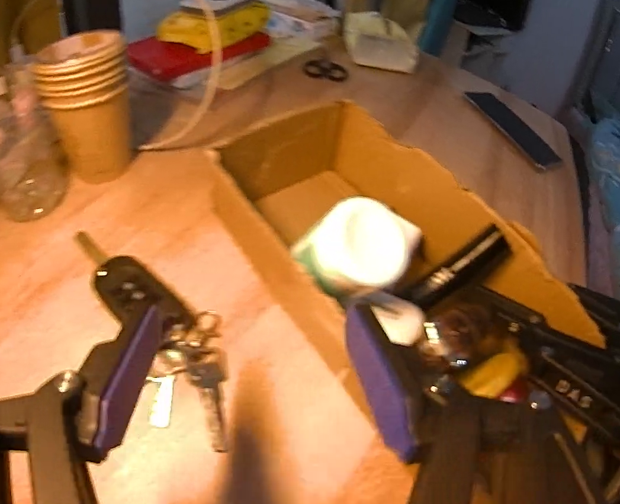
### Camera-to-point column 292, row 56 range?
It's about 44.8 cm away.

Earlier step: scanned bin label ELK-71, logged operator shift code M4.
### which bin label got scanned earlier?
The scanned bin label was ELK-71.

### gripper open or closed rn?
Open

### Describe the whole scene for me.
A wooden table holds an open cardboard box with a white-topped container, a black cylindrical item and other clutter inside. A bunch of keys with a dark fob lies to the left of the box, with a stack of paper cups behind it. Scissors, a dark flat item and some red and yellow items sit toward the back of the table.

### am i right that point column 337, row 111 is further from camera than point column 307, row 315
Reply YES or NO.
YES

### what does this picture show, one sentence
A two-finger gripper over a wooden table with a set of keys, a stack of paper cups and an open cardboard box full of assorted items.

### is the open cardboard box at column 376, row 169 further away than 61 cm from cam
Reply YES or NO.
NO

### What depth does the camera see point column 73, row 330 at?
18.2 cm or so.

